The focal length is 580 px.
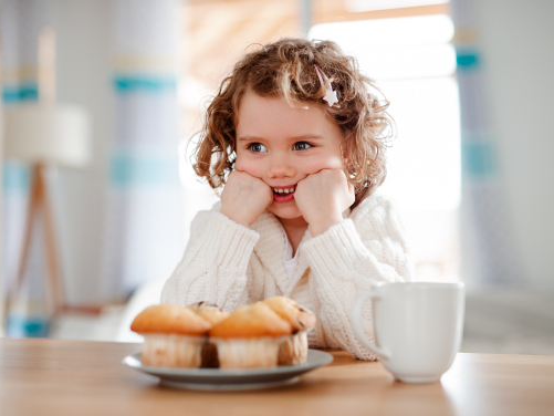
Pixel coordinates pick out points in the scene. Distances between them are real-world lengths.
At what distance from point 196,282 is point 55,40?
3296 millimetres

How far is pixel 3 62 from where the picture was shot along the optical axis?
147 inches

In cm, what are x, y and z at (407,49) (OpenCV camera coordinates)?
(72, -88, 322)

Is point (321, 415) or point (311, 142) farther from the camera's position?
point (311, 142)

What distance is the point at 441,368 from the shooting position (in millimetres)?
621

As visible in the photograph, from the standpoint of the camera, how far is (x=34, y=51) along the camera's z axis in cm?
372

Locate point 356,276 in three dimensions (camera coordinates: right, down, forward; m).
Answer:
(0.12, 0.11, 0.91)

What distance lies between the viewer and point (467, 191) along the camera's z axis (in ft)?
9.79

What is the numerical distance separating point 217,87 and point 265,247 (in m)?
0.45

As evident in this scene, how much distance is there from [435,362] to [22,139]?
2989mm

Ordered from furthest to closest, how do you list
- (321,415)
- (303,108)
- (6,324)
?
(6,324) > (303,108) > (321,415)

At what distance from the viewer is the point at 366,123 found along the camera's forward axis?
1214mm

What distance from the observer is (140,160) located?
3482 millimetres

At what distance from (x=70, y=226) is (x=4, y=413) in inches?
137

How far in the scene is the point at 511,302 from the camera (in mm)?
2579

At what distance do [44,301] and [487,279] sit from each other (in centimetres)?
261

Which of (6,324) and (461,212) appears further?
(6,324)

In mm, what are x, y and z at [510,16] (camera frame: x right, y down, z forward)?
(1232, -1013, 3084)

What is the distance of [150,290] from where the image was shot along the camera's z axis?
2303 millimetres

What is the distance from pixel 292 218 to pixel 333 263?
0.29 metres

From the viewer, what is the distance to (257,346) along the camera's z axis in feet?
1.93

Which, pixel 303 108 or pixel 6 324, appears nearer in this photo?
pixel 303 108

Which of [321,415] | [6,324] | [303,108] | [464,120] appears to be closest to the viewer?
[321,415]
